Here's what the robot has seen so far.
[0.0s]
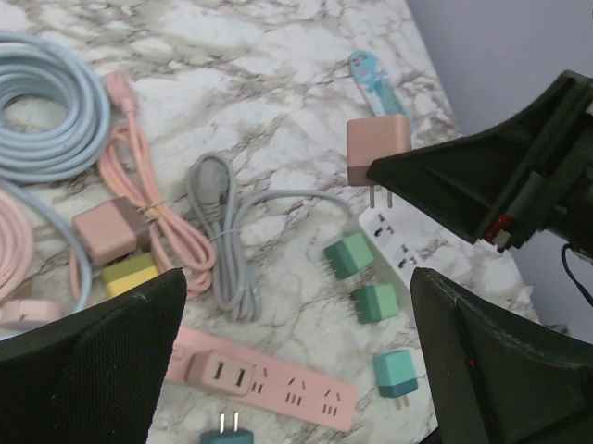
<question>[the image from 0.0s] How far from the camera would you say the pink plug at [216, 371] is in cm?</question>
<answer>30.2 cm.</answer>
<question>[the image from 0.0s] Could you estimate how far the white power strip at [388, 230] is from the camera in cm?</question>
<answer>49.0 cm.</answer>
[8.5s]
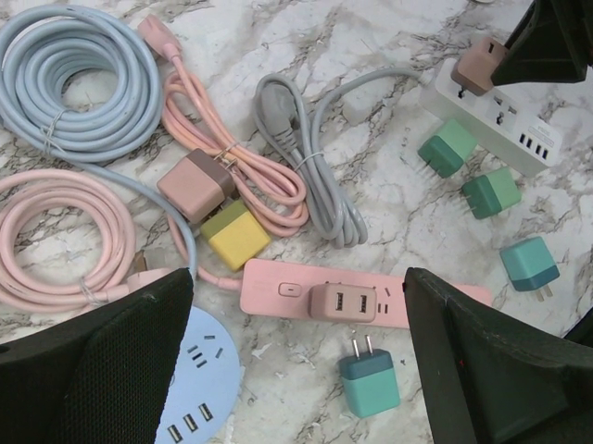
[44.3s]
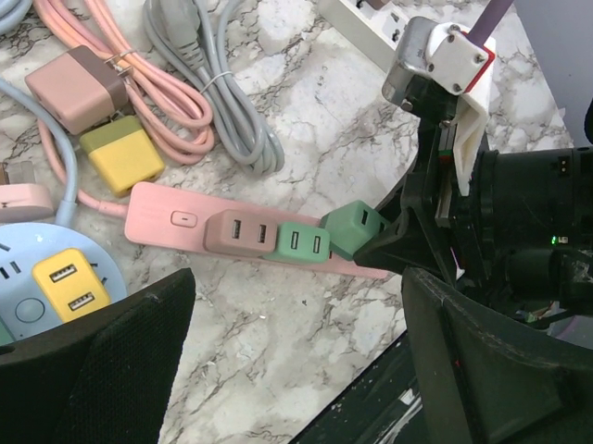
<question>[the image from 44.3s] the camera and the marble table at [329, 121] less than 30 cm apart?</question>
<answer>No.</answer>
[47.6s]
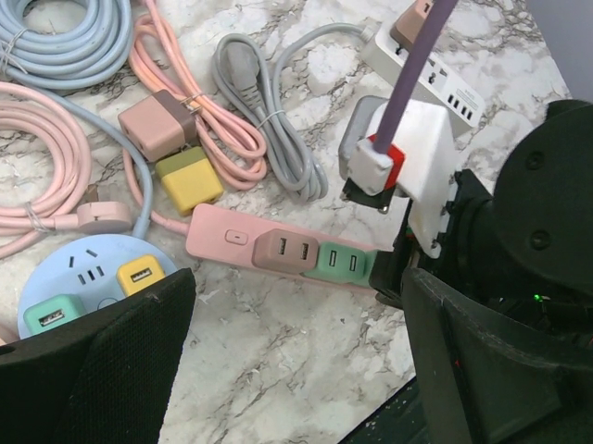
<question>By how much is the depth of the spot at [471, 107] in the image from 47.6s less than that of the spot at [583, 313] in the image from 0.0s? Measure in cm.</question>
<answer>17.4 cm.</answer>
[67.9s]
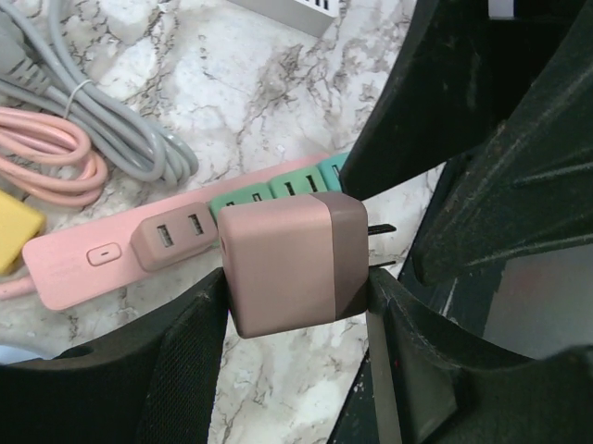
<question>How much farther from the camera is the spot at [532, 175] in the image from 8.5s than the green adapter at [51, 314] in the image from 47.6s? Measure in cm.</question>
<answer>19.2 cm.</answer>
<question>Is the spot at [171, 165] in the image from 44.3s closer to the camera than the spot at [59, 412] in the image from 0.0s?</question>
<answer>No.</answer>
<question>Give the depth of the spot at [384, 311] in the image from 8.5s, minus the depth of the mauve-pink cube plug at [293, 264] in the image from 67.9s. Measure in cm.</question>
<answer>21.2 cm.</answer>
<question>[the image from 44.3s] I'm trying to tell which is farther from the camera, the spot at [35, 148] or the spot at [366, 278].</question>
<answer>The spot at [366, 278].</answer>
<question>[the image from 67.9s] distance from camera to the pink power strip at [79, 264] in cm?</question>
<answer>23.9 cm.</answer>
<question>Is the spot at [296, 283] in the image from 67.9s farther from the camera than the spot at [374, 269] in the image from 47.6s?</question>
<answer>No.</answer>
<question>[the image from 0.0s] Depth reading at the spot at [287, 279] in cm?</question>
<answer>43.4 cm.</answer>
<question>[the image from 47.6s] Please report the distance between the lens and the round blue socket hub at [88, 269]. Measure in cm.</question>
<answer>29.0 cm.</answer>
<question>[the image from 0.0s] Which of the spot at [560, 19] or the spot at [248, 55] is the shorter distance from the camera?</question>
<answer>The spot at [248, 55].</answer>
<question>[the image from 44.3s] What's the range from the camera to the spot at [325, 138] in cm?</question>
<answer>39.4 cm.</answer>
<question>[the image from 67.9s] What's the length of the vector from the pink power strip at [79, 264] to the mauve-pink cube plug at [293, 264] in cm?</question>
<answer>17.2 cm.</answer>
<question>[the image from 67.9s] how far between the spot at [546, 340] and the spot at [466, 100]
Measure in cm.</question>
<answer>42.6 cm.</answer>
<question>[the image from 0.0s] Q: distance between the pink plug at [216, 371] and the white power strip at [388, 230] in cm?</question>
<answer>27.6 cm.</answer>
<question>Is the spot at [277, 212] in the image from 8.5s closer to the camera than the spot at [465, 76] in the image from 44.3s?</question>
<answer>No.</answer>
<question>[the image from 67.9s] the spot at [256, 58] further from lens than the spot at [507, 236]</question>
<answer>Yes.</answer>
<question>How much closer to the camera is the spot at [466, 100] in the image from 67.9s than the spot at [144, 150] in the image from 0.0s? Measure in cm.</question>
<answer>21.6 cm.</answer>
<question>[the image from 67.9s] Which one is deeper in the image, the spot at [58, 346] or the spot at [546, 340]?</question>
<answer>The spot at [546, 340].</answer>
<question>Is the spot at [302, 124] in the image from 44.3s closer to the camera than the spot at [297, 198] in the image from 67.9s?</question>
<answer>No.</answer>
